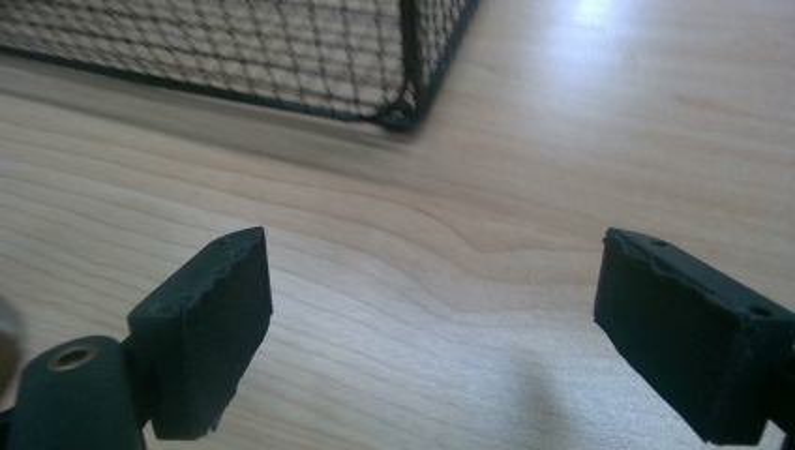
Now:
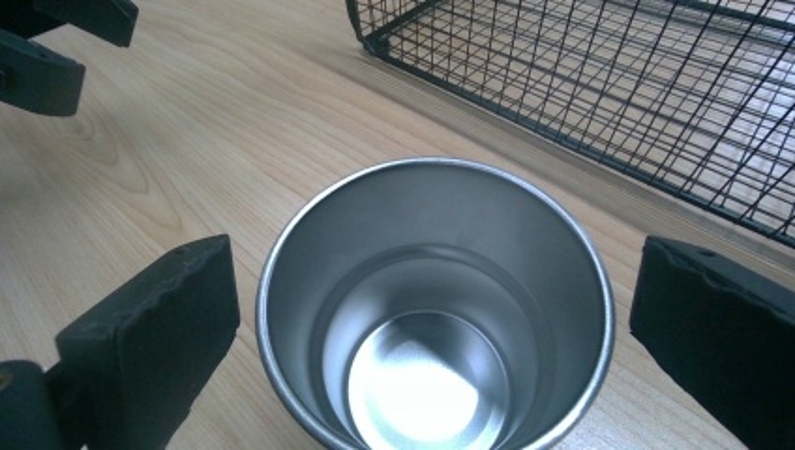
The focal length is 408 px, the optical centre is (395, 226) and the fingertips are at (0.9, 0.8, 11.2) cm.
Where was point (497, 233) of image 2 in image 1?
out of view
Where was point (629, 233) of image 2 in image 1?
[202, 152]
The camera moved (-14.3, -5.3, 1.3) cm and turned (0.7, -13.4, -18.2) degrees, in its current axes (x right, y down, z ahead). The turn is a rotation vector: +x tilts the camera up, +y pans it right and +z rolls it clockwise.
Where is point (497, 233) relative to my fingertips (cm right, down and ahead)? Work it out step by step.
Same point in image 1: out of view, so can't triangulate
Estimated depth ≈ 12.4 cm
Right of the camera = (x - centre x) × depth / focal length = (497 - 395) × 12.4 / 408 = 3.1 cm
Down from the camera = (y - centre y) × depth / focal length = (233 - 226) × 12.4 / 408 = 0.2 cm
Offset = (right, down, depth) - fingertips = (3.1, 0.2, 12.4) - (0.9, 0.8, 11.2) = (2.2, -0.6, 1.2) cm
Is that point where the fingertips would close? maybe
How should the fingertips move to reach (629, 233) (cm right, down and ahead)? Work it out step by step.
Same point in image 1: (202, 152)
Lens distortion: small
Corrected for the turn = (202, 152) rotated by (-0.7, 13.4, 18.2) degrees = (337, 124)
Shift in x = 337 - 629 = -292 px
Pixels from centre = 337 - 395 = -58 px
Depth = (focal length × move right - pixels from centre × move ahead) / shift = (408 × (-14.3) - (-58) × 1.3) / (-292) = (-5834.4 - (-75.4)) / (-292) = -5759 / (-292) = 19.7 cm
Right of the camera = (x - centre x) × depth / focal length = (629 - 395) × 19.7 / 408 = 11.3 cm
Down from the camera = (y - centre y) × depth / focal length = (233 - 226) × 19.7 / 408 = 0.3 cm
Offset = (right, down, depth) - fingertips = (11.3, 0.3, 19.7) - (0.9, 0.8, 11.2) = (10.4, -0.5, 8.5) cm
Is that point where the fingertips would close? no
